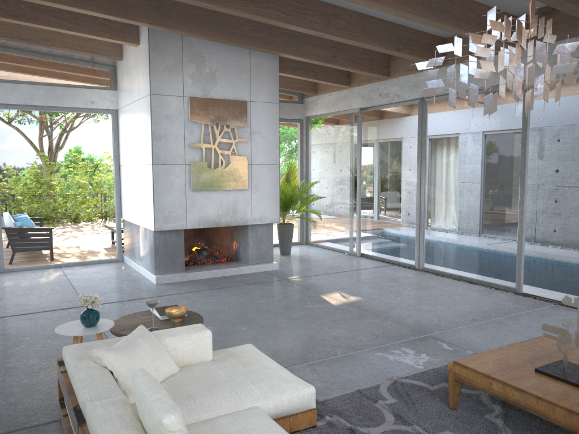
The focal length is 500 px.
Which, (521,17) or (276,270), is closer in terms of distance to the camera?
(521,17)

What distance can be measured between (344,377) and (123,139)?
6126 mm

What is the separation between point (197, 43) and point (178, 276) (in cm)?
339

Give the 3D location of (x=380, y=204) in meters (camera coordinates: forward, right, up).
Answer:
(8.90, 1.62, 0.22)

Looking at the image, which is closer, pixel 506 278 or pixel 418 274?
pixel 506 278

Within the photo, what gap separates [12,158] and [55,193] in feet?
2.76

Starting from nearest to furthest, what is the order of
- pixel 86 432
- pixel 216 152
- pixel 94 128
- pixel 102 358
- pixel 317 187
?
pixel 86 432 → pixel 102 358 → pixel 216 152 → pixel 94 128 → pixel 317 187

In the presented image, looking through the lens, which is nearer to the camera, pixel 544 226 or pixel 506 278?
pixel 506 278

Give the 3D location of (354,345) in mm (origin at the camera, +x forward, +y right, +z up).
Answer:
(4693, 611, -1204)

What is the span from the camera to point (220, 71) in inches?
292

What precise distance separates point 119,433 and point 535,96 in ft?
8.00

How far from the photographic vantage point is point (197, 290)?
6814mm

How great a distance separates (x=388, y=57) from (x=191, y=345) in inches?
249

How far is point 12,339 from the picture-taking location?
489 cm

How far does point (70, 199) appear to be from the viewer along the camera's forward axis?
8.52 m

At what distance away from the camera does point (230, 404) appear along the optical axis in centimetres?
292

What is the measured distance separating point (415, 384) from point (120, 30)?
612cm

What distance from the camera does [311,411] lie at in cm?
317

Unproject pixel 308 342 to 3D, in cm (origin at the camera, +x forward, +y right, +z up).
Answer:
(477, 18, -120)

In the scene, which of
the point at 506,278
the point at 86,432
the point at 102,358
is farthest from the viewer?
the point at 506,278

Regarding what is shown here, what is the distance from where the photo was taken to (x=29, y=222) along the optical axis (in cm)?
823

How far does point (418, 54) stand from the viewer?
22.9 feet

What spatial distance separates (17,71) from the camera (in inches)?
314
